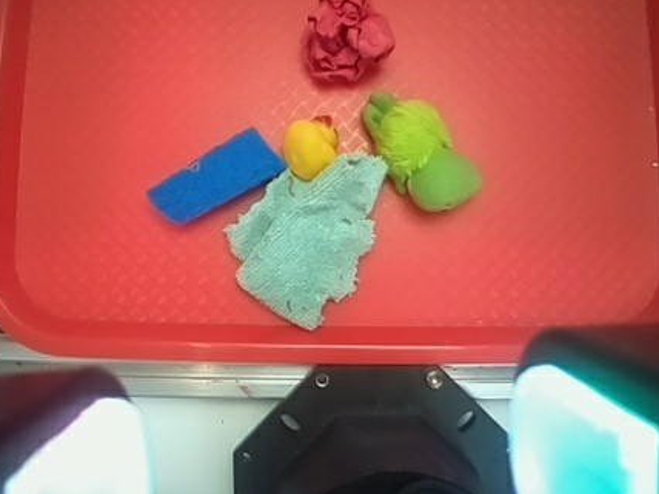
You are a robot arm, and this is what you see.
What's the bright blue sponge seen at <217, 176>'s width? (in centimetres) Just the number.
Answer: 2.7
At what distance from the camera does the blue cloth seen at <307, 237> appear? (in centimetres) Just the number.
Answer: 25.8
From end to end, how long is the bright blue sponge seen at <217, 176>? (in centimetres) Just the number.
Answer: 6.9
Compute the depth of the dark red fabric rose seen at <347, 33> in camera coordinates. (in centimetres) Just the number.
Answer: 26.1
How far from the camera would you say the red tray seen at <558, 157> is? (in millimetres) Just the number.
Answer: 293
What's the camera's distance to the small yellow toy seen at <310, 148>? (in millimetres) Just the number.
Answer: 259
